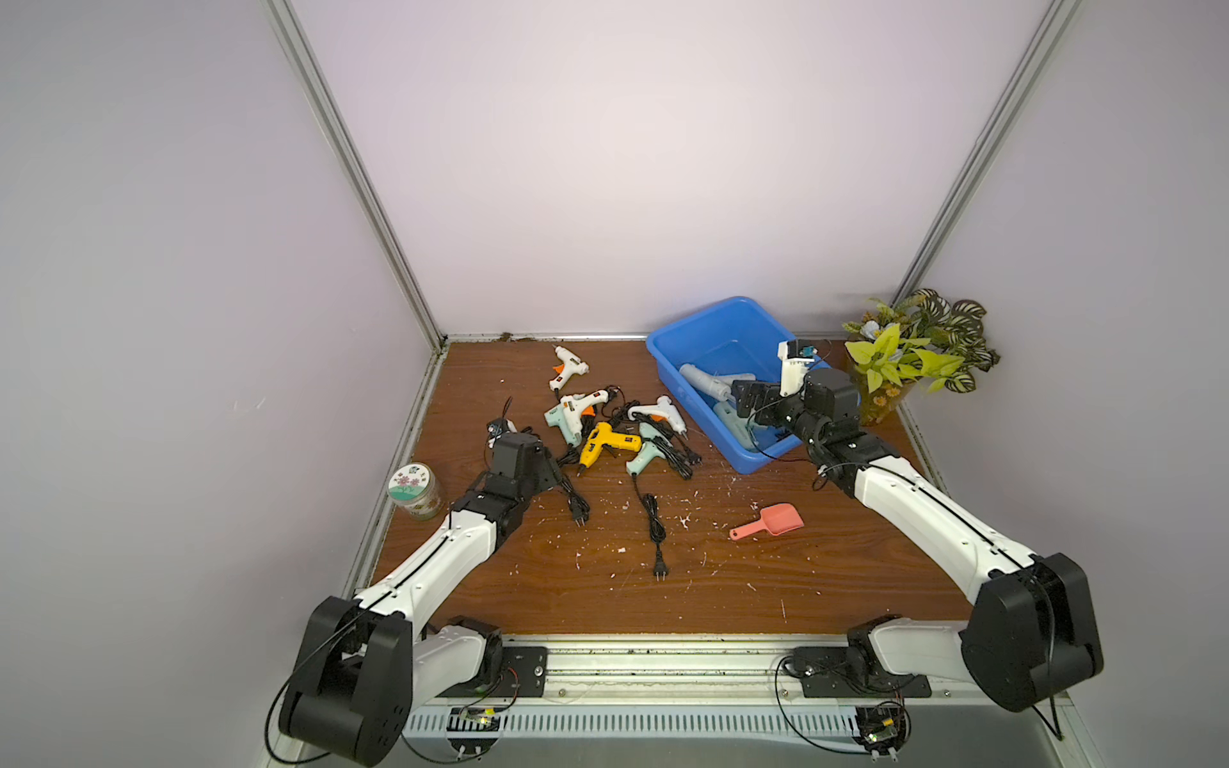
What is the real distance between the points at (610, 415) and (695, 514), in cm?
29.0
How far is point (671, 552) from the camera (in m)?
0.881
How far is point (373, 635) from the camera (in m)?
0.416
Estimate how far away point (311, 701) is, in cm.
41.5
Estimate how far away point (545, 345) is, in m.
1.258
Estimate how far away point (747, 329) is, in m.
1.145
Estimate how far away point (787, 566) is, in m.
0.864
